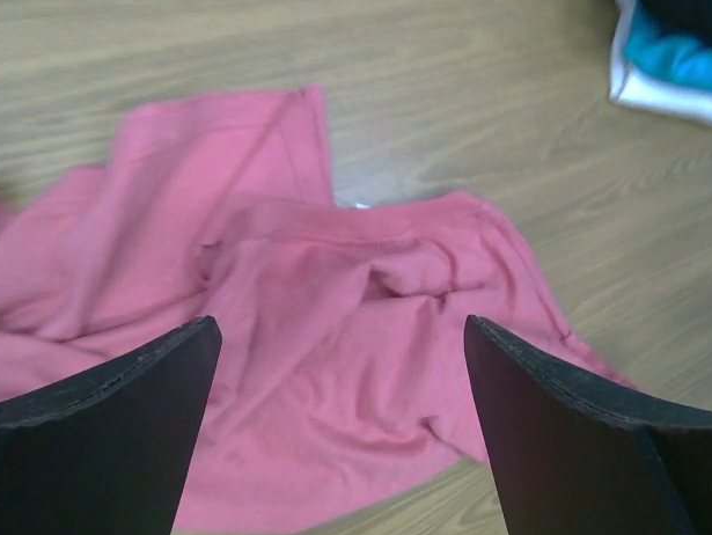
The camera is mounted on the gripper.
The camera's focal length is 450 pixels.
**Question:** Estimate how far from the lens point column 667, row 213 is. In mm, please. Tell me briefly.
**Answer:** Somewhere near 444 millimetres.

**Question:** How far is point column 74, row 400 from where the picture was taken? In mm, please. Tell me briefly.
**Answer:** It's 80 millimetres away.

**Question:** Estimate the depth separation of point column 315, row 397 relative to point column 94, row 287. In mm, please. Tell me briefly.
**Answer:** About 49 millimetres.

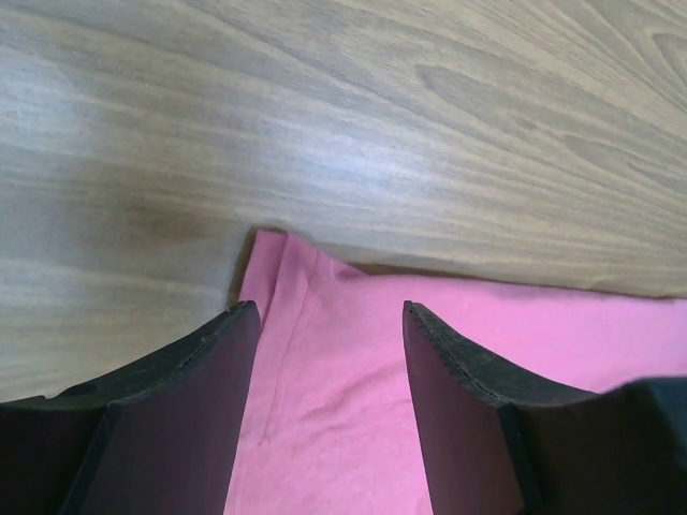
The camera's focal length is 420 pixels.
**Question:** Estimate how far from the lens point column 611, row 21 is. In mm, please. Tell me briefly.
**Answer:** Somewhere near 236 millimetres.

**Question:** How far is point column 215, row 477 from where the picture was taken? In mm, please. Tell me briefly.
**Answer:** It's 100 millimetres away.

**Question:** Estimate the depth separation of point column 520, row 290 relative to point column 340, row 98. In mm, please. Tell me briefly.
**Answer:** About 95 millimetres.

